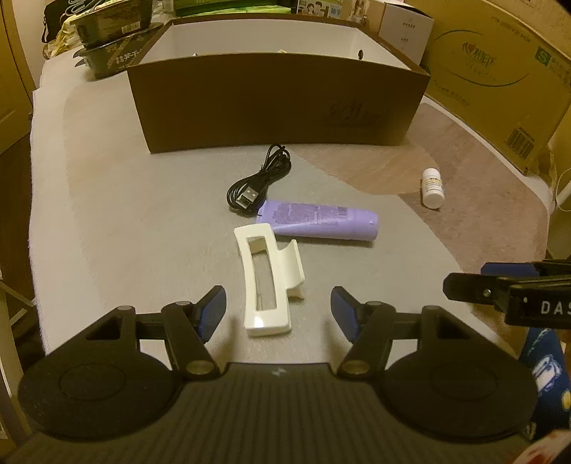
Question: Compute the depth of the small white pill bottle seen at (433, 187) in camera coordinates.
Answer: 26.6 centimeters

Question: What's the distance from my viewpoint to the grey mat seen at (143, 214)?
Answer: 24.5 centimeters

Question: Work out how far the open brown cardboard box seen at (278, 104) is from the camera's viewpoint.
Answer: 26.5 centimeters

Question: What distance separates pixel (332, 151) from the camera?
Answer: 31.8 centimeters

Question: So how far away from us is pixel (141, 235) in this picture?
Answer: 23.2 centimeters

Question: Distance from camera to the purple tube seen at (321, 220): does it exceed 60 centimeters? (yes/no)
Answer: no

